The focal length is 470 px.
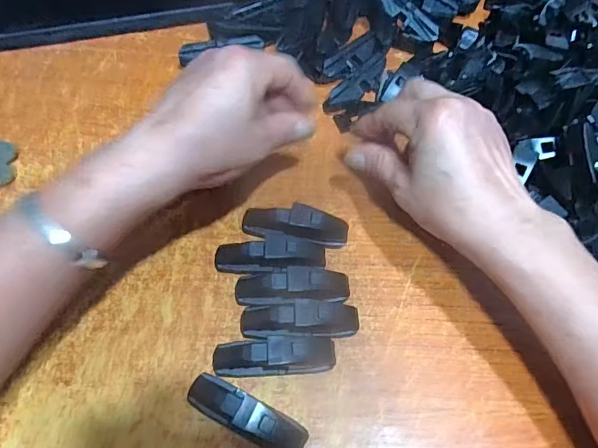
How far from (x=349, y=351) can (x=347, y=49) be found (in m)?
0.261

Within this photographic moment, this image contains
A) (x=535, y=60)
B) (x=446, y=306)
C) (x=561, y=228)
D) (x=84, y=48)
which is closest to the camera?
(x=561, y=228)

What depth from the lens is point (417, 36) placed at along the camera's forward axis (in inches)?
16.31

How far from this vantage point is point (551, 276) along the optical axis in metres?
0.241

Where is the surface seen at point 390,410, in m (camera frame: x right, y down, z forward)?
(0.056, 0.114, 0.285)

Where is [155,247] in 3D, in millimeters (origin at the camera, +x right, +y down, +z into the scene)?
(-105, 17, 341)

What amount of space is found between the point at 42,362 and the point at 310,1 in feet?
1.124

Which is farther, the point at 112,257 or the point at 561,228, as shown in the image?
the point at 112,257

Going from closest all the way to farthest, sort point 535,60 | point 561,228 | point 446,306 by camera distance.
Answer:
point 561,228 → point 446,306 → point 535,60

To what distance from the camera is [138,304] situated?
31.2 centimetres

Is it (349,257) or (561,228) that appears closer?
(561,228)

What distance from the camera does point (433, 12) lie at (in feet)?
1.434

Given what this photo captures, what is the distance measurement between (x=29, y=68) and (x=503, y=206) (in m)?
0.402

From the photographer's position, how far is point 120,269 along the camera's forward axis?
0.323 m

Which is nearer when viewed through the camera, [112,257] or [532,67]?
[112,257]

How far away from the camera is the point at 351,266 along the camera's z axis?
1.087 feet

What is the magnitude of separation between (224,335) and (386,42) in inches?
11.48

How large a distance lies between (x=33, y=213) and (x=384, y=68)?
306 mm

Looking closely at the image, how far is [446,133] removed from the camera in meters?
0.261

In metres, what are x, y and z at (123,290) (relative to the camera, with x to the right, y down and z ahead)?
(-0.119, 0.045, 0.316)

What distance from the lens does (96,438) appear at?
27.2cm

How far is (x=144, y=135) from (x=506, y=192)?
7.94 inches

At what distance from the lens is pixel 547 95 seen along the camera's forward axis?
346 millimetres
